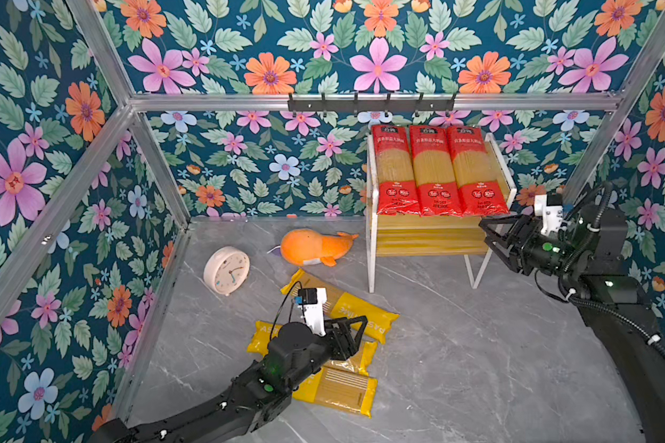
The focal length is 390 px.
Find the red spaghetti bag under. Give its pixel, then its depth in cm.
(433, 158), 85.0 cm
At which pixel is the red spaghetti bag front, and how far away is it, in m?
(397, 194), 0.772 m
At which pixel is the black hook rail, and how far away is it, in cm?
(322, 107), 93.3 cm
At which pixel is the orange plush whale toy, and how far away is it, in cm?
(299, 246), 107.5 cm
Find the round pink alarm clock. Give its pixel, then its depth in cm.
(227, 269), 101.7 cm
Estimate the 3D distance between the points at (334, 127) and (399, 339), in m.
0.575
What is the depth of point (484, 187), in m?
0.786
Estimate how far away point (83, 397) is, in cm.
83.5
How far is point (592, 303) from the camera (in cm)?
54.6
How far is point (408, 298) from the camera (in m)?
1.056
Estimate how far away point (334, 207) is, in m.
1.240
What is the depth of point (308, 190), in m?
1.187
